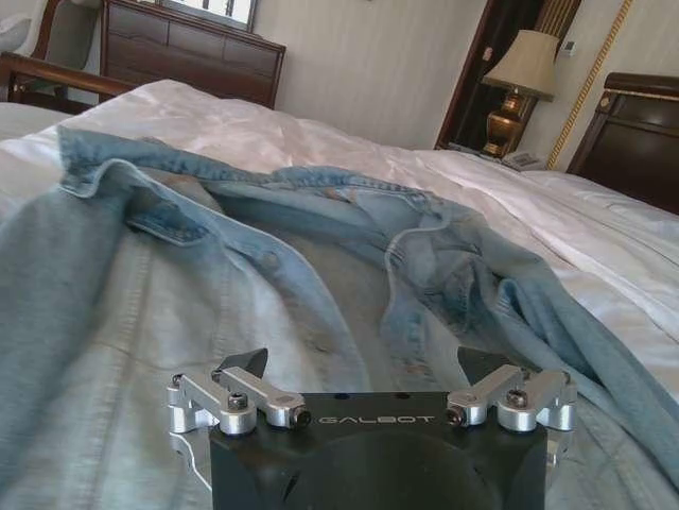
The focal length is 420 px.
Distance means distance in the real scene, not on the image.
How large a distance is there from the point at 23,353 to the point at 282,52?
121.22 inches

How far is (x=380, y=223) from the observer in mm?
540

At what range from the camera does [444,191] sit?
1114mm

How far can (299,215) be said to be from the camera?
1.803 feet

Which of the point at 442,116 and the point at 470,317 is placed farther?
the point at 442,116

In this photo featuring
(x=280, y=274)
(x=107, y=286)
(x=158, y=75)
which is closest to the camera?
(x=107, y=286)

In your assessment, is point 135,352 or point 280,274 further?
point 280,274

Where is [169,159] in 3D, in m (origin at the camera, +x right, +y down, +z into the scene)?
(-0.200, -0.116, 0.483)

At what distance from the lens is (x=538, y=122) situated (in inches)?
104.53

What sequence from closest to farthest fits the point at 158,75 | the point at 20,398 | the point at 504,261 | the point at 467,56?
the point at 20,398, the point at 504,261, the point at 158,75, the point at 467,56

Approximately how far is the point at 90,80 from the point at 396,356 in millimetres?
1635

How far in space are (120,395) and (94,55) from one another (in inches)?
142.18

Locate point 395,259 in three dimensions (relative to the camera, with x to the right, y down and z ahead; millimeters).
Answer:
(58, 0, 451)

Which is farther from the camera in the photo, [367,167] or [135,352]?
[367,167]

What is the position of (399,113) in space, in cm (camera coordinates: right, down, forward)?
(52.4, -133.1, 378.5)

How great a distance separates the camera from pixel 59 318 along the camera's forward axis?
27.5 centimetres

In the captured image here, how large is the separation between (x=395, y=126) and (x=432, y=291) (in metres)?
3.53

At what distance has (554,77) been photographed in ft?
8.00

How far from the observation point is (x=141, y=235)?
0.43 m

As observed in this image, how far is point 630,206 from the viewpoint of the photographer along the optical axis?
5.179 ft

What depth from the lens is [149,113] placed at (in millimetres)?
992

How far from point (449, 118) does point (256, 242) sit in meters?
3.76

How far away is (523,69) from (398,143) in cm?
160.8
